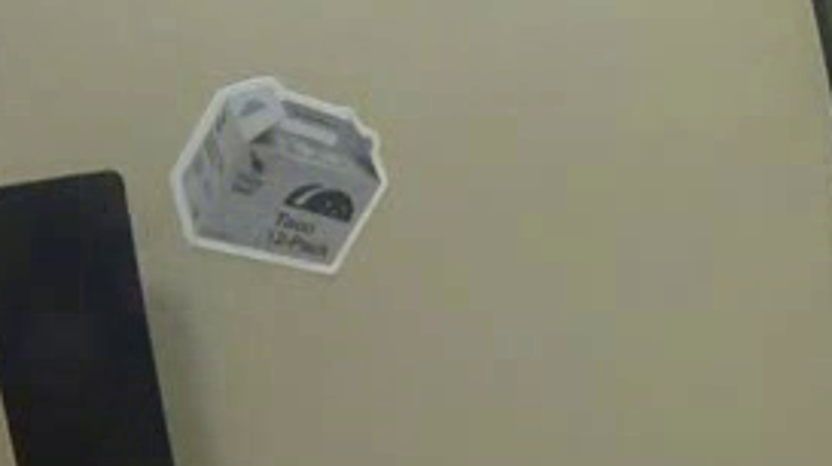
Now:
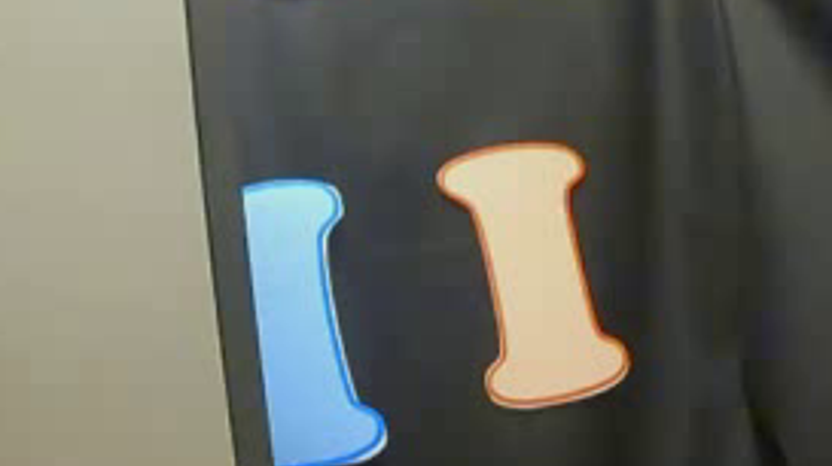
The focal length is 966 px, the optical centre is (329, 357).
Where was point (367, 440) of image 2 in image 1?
hidden
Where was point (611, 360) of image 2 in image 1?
out of view
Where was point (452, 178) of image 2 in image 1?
out of view
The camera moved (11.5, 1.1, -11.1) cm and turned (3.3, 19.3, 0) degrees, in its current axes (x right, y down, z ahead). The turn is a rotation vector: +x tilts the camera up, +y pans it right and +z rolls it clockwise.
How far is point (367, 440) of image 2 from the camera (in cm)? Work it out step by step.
Match in image 1: hidden, so can't triangulate
Depth by eye ≈ 89.8 cm
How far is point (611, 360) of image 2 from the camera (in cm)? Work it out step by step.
Match in image 1: out of view, so can't triangulate
Depth by eye ≈ 103.7 cm
